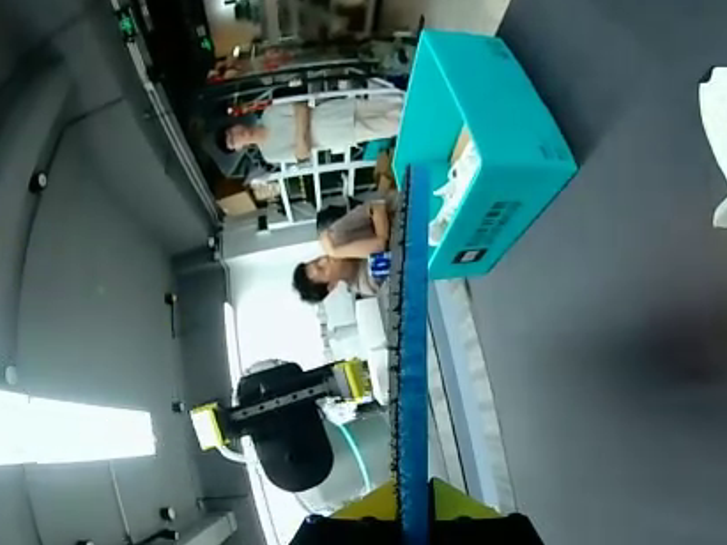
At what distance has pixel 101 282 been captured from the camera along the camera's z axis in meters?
3.105

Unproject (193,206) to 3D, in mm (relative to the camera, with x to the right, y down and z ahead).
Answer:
(-2233, -942, 4504)

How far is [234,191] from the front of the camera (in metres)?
4.657

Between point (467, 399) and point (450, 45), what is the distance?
105.7 cm

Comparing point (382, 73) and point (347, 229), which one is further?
point (382, 73)

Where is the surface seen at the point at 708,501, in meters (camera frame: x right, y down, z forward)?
(0.338, 0.210, 0.191)

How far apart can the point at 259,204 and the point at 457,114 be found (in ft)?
15.721

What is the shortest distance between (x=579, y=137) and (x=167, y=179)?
4276 mm

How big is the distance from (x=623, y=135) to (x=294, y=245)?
15.977 ft

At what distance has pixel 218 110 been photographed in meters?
3.111

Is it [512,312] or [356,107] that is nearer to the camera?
[512,312]

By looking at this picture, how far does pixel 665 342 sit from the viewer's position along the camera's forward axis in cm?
28.2

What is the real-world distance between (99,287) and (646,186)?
4038 millimetres

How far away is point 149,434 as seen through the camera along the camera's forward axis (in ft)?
6.796

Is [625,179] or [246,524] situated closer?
[625,179]

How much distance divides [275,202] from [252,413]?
509.2cm

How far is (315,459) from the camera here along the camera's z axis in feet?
0.970

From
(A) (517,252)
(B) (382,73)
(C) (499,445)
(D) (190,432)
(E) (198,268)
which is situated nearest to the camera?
(A) (517,252)

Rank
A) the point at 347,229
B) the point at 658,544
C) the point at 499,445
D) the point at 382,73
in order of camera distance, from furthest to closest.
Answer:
1. the point at 382,73
2. the point at 347,229
3. the point at 499,445
4. the point at 658,544

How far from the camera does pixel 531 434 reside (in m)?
0.590

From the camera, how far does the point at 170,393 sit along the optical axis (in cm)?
418.4

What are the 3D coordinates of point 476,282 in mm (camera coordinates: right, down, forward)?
(247, 18, 789)

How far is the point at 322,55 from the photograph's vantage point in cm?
307.0
